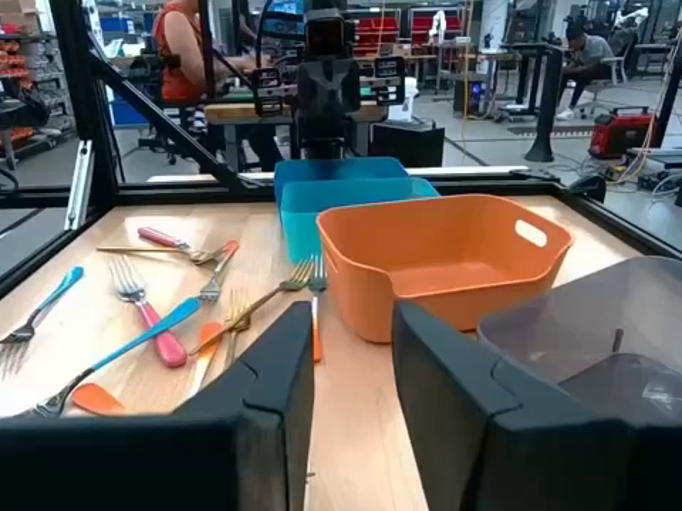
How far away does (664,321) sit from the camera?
0.363m

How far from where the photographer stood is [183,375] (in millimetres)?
348

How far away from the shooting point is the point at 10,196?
2.411 feet

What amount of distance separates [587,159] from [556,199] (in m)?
4.069

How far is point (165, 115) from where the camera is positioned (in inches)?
28.33

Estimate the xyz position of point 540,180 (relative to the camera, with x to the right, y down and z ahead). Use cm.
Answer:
(33.0, -12.4, 79.1)

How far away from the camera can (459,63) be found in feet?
15.676

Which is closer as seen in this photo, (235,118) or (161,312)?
(161,312)

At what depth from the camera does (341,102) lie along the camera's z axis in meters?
0.520

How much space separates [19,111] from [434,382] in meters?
1.055

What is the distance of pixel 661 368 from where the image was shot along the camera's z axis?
36.4 centimetres

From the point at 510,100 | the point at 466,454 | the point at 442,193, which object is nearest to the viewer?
the point at 466,454

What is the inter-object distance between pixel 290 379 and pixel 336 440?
0.812 ft

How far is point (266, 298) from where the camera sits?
44.7 cm

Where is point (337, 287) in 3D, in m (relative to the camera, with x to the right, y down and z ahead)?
(-0.004, 0.027, 0.394)

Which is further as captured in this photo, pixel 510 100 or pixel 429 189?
pixel 510 100

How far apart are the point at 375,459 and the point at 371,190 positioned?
40.1 centimetres

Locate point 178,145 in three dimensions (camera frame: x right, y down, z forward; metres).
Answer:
(-0.266, -0.179, 0.732)

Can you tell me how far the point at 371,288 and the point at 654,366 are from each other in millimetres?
223

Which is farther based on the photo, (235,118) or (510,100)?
(510,100)

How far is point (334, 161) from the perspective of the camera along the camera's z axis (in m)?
0.726

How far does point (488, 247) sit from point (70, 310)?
0.432 metres

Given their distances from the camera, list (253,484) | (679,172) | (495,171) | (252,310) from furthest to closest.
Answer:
(679,172) > (495,171) > (252,310) > (253,484)
